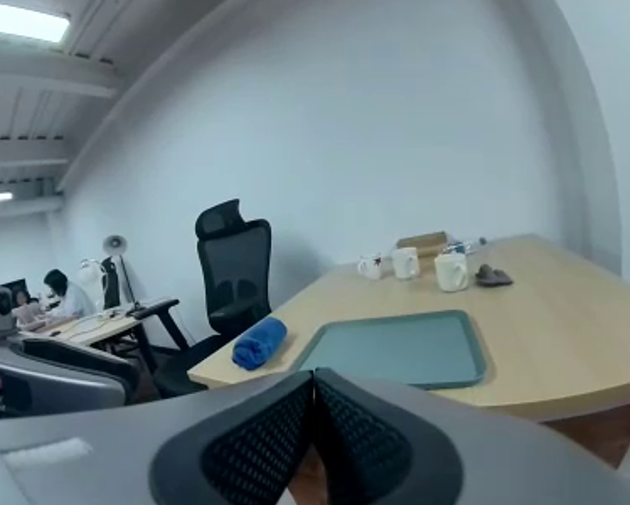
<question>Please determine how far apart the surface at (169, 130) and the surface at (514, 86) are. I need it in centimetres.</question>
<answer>I get 213.3 cm.</answer>
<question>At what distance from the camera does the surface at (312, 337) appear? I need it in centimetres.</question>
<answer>I'd say 59.2 cm.</answer>
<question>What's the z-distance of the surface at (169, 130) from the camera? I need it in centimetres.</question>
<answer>Approximately 163.1 cm.</answer>
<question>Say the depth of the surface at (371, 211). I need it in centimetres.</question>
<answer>Roughly 119.0 cm from the viewpoint.</answer>
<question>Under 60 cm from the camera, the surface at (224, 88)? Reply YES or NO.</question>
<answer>NO</answer>
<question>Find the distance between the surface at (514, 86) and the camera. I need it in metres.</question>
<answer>0.810 m.</answer>
